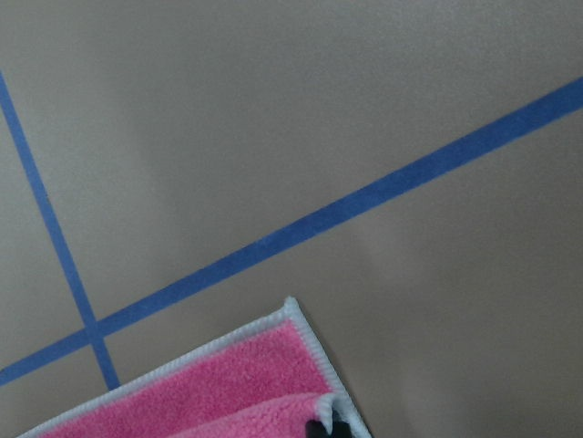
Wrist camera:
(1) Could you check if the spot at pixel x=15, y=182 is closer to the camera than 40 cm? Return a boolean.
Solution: true
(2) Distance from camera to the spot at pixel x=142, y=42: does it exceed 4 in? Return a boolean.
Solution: true
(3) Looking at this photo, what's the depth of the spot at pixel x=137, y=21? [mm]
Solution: 225 mm
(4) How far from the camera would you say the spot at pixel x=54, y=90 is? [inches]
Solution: 9.8 in
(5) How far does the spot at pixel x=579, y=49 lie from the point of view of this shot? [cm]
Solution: 15.2 cm
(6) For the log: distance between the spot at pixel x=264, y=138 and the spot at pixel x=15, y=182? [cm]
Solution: 17.6 cm
